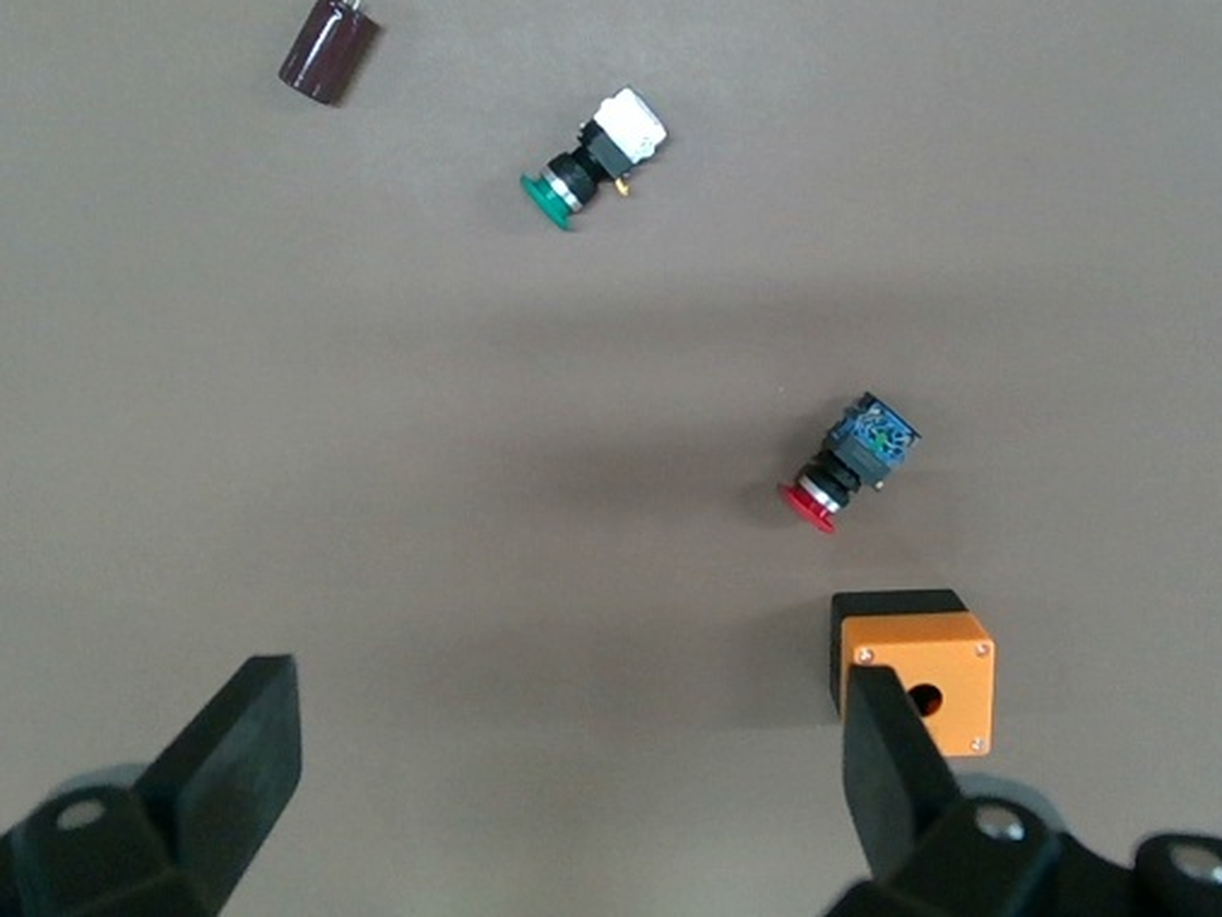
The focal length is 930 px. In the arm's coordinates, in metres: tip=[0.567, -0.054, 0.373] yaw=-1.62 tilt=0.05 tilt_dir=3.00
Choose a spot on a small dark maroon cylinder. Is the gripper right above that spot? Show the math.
Small dark maroon cylinder: pixel (333, 39)
Going straight down, the gripper lands at: (618, 339)
Gap right in the image: about -0.144 m
Gap up in the image: about 0.163 m
Image right, in the arm's axes = (cos(yaw), sin(yaw)) = (cos(-1.62), sin(-1.62)) = (-0.049, -0.999)
Image up, in the arm's axes = (-sin(yaw), cos(yaw)) = (0.999, -0.049)
Move = gap right * image right + gap up * image up = -0.144 * (-0.049, -0.999) + 0.163 * (0.999, -0.049) = (0.170, 0.136) m
Target = tip + move = (0.567, -0.054) + (0.170, 0.136) = (0.737, 0.082) m
Distance to move = sqrt(0.170^2 + 0.136^2) = 0.218 m
Lined up (within 0.02 m)? 0.218 >= 0.02, so no
